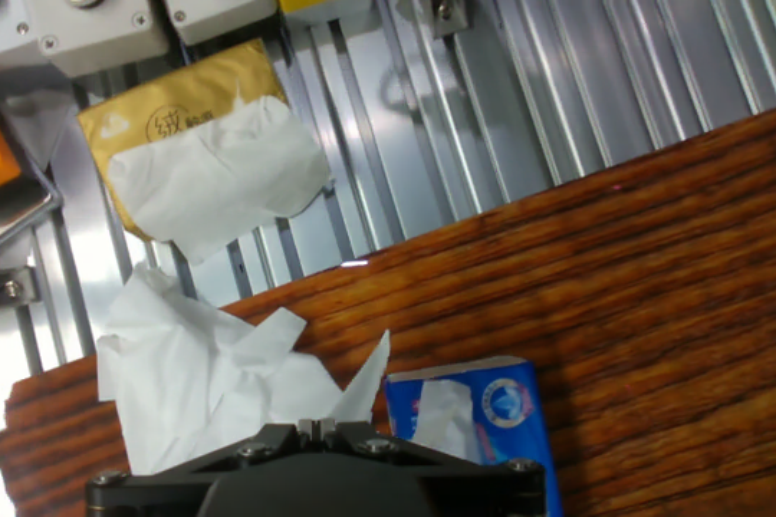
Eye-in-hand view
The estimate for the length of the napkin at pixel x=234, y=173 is 12.9cm.
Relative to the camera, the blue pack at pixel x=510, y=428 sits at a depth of 41.1cm.
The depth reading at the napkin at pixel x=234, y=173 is 42.4cm.
